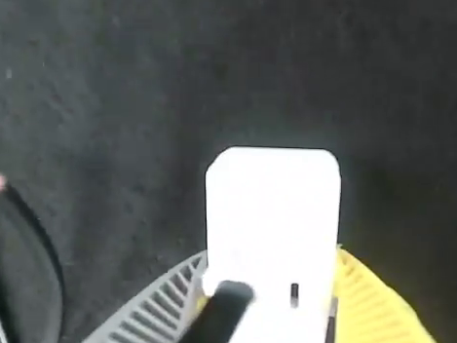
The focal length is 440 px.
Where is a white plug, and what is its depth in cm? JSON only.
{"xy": [273, 198], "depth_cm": 10.4}
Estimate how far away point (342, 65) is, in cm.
11.0
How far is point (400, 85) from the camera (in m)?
0.111
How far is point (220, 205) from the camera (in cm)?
10.6
